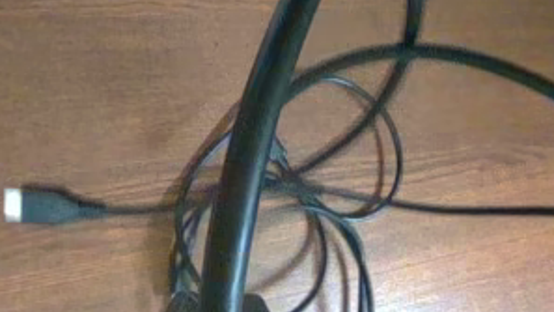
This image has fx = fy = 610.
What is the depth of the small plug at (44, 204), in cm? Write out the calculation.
True size: about 6.5 cm
Opposite edges: (4, 204), (101, 204)
Size in the image = 101 - 4 = 97 px
Distance from the camera = focal length * true size / size in the image = 610 * 6.5 / 97 = 40.9 cm
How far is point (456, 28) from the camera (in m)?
0.63
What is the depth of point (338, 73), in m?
0.55
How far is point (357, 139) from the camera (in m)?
0.55
